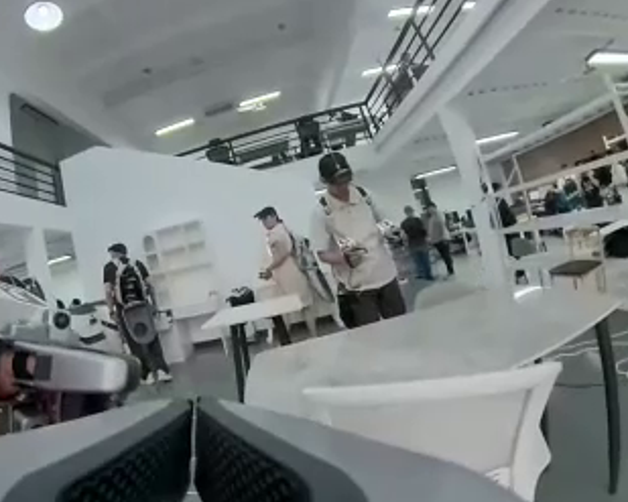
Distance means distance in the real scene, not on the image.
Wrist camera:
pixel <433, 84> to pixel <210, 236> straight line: 3.62 metres
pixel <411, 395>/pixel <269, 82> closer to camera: Pixel <411, 395>
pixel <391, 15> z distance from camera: 6.03 metres
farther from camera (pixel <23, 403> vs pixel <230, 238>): Pixel <230, 238>
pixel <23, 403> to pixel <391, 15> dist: 8.08 metres
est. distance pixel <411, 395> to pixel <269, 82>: 8.56 metres
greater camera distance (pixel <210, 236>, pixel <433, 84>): Pixel <210, 236>
